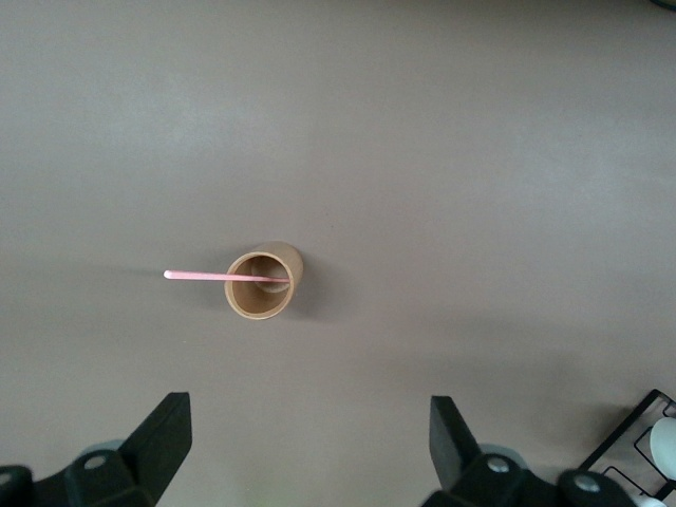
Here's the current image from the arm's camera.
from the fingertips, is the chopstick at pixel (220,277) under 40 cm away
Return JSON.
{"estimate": true}
